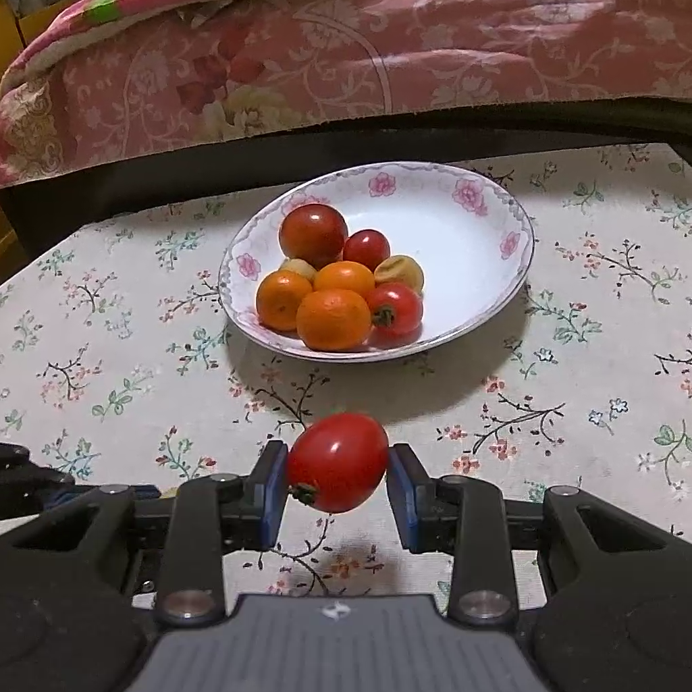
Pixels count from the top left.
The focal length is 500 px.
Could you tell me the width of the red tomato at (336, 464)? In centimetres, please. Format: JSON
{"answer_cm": 2.6}
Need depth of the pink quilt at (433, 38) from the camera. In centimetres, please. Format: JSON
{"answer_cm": 30.0}
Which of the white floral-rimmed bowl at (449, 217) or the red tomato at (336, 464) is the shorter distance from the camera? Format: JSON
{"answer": "red tomato"}
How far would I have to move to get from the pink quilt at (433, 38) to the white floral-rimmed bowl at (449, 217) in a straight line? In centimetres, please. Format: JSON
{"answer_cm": 13.1}
